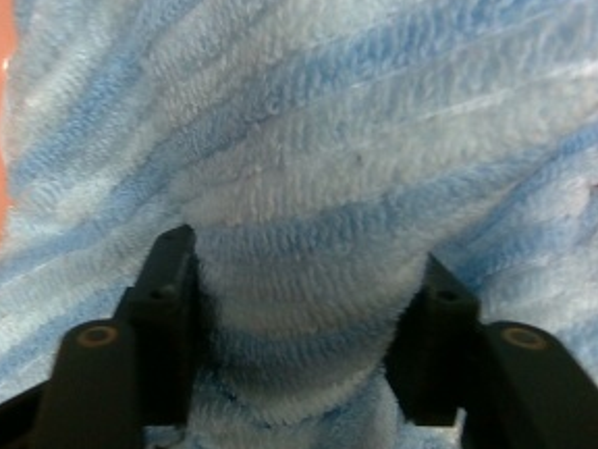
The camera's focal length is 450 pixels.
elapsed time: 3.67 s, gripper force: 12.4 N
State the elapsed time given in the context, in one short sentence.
The elapsed time is 3.67 s.
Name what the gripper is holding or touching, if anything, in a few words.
a blue and white striped cloth
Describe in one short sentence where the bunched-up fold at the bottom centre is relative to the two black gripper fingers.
The fold is between the two black gripper fingers.
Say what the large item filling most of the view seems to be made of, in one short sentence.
It seems to be made of soft, looped terry fabric.
Depth to point (420, 235), please.
0.080 metres
Please report the distance between the lens and point (82, 233).
0.101 metres
